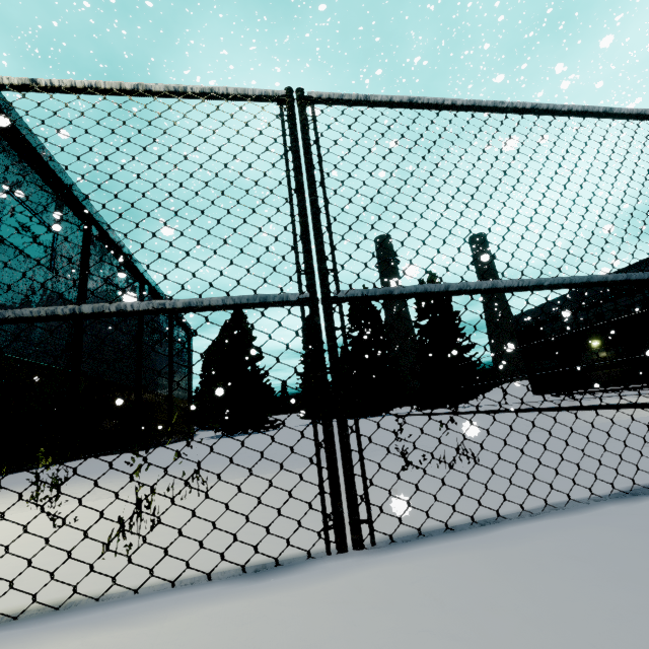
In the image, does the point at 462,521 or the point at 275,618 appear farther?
the point at 462,521

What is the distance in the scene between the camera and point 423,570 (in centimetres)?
135

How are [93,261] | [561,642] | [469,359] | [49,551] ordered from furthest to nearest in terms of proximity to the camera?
[469,359] → [93,261] → [49,551] → [561,642]

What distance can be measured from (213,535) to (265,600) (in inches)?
39.5

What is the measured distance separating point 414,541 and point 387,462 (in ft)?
8.15

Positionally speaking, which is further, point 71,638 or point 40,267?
point 40,267

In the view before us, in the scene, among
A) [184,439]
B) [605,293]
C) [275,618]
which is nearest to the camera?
[275,618]

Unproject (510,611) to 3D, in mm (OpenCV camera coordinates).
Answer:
(599, 926, 1045)

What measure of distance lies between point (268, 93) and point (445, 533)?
9.98 ft

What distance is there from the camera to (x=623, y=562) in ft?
4.10

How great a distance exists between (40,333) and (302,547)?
69.5ft

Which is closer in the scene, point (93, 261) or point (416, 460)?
point (416, 460)

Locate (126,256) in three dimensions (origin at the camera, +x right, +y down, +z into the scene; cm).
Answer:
(-1621, -560, 2653)

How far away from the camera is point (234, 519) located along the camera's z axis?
241 cm

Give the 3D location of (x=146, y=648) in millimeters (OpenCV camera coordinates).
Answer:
(-599, 1091, 1093)

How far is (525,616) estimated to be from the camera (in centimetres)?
102

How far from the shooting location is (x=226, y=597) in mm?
1332

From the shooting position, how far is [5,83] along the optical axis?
2.08 meters

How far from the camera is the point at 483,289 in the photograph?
7.13 feet

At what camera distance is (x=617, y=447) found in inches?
128

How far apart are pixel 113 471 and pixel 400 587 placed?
1064 cm

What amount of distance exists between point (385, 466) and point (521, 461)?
1.39m

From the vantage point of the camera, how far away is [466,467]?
3.17m
